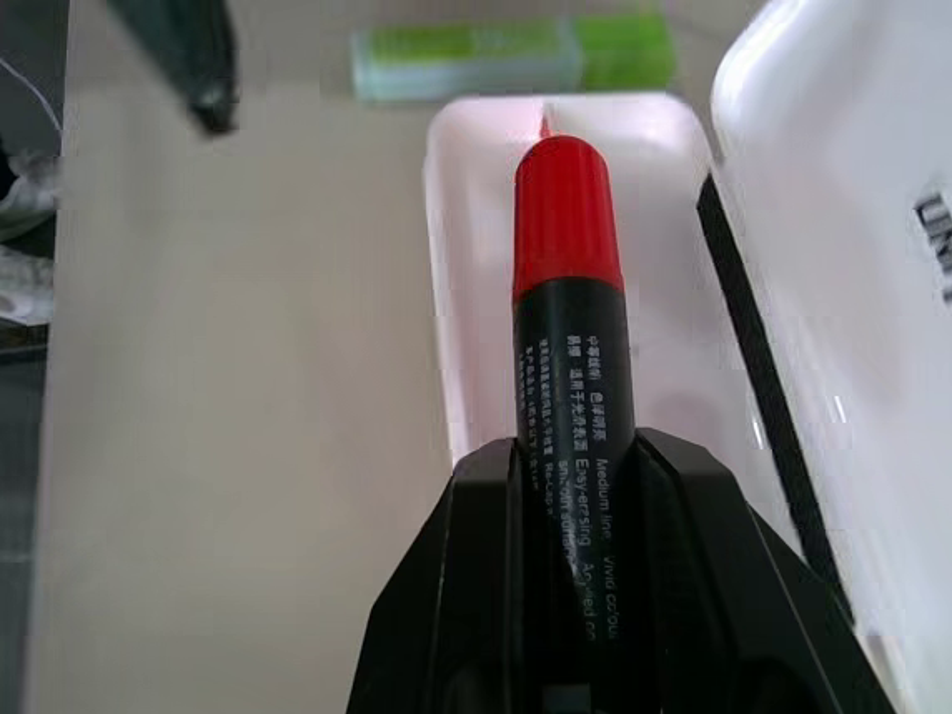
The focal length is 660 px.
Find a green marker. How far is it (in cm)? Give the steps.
Pixel: (593, 54)
Edges: (353, 65), (672, 50)
Apparent size = √((672 - 353)² + (65 - 50)²) = 319 px
Actual size ≈ 11.4 cm
Depth = focal length · actual size / apparent size = 660 · 11.4 / 319 = 23.6 cm
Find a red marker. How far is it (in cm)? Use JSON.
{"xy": [593, 696], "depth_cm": 7.3}
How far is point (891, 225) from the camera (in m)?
0.151
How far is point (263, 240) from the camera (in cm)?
19.9
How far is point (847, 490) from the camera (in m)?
0.162
